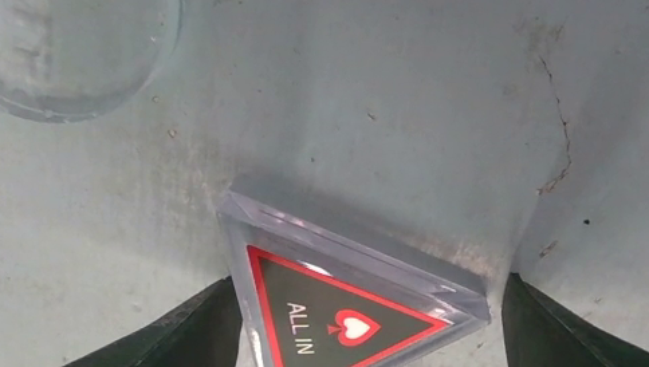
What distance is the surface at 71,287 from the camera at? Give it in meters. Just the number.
0.162
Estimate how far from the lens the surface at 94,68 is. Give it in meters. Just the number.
0.130
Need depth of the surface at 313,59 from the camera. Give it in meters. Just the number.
0.126
